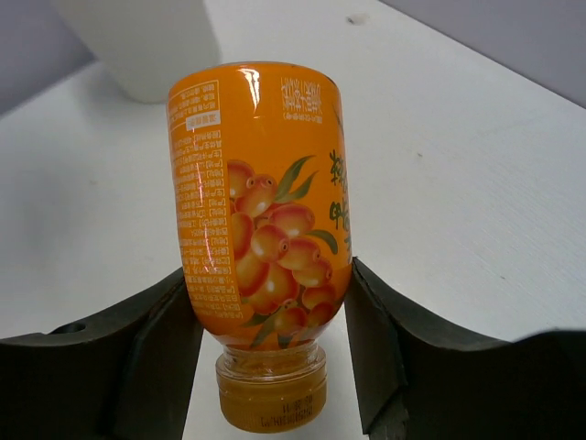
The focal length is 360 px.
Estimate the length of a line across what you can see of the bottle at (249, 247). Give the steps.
Actual span ≈ 5.6 cm
Edge pixels: (181, 253), (350, 239)
Span in the image = √((350 - 181)² + (253 - 239)²) = 170 px
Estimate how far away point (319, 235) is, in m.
0.111
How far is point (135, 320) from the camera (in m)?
0.082
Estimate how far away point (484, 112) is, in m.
0.400
